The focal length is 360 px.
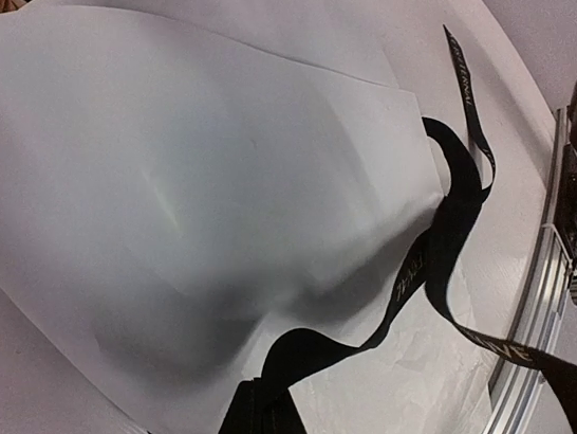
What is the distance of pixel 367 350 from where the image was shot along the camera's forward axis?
0.211 meters

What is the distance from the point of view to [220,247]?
0.179m

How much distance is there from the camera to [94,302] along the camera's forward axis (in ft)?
0.480

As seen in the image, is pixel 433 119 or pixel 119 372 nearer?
pixel 119 372

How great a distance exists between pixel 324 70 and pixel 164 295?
0.588 feet

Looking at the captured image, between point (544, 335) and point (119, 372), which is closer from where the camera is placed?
point (119, 372)

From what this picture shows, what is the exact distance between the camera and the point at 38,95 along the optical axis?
14.1cm

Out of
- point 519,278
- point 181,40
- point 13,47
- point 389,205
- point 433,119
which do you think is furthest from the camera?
point 519,278

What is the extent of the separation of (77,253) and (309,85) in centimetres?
17.0

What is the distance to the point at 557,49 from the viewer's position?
435mm

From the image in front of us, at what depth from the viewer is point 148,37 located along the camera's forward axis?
0.174m

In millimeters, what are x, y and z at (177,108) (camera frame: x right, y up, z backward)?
(-58, 57, -177)

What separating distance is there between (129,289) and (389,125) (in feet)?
0.664

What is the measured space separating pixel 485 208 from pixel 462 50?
0.188m

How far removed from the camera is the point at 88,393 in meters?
0.135

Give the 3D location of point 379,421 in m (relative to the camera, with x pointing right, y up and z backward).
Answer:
(0.062, -0.135, -0.208)

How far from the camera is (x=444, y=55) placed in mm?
328

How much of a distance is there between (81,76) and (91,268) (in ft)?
0.318

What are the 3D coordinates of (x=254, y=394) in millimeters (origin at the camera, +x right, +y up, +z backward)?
(-8, -44, -82)

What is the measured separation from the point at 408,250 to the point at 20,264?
231 millimetres

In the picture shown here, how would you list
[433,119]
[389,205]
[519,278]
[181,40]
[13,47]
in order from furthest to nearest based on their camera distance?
[519,278], [433,119], [389,205], [181,40], [13,47]

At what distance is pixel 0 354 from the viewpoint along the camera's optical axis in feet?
0.386

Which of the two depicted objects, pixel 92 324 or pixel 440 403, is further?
pixel 440 403
